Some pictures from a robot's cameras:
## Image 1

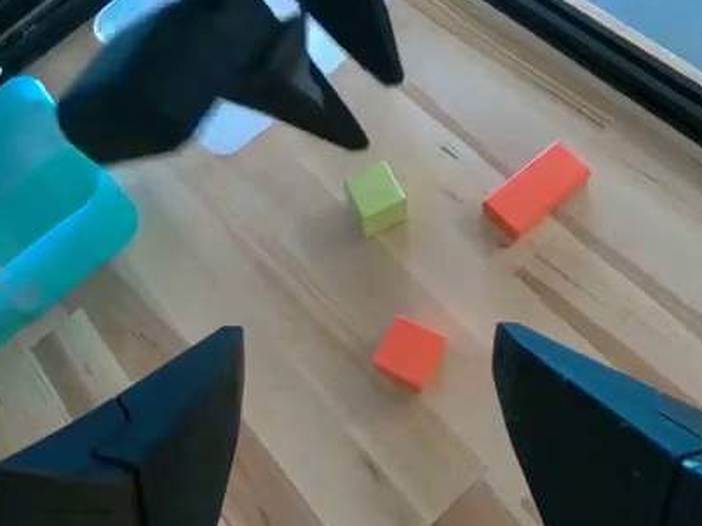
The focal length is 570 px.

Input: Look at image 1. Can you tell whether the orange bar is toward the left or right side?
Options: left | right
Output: right
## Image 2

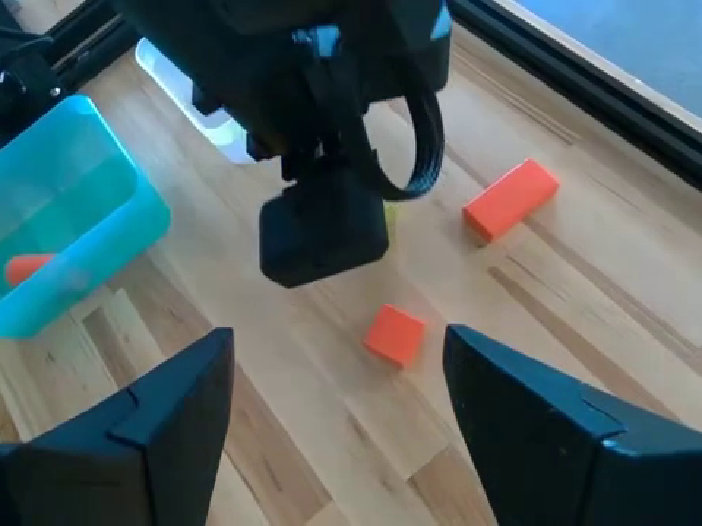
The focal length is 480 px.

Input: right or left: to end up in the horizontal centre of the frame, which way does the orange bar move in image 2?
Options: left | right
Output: left
